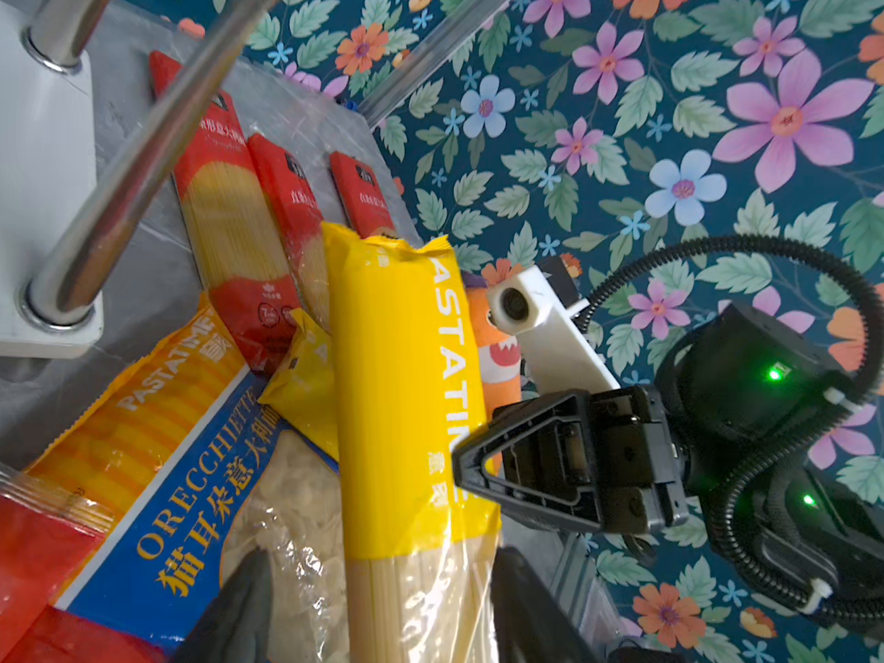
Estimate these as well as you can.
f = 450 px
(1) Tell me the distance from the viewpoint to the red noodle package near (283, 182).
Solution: 44.6 cm
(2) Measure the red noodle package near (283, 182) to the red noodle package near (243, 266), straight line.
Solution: 11.4 cm
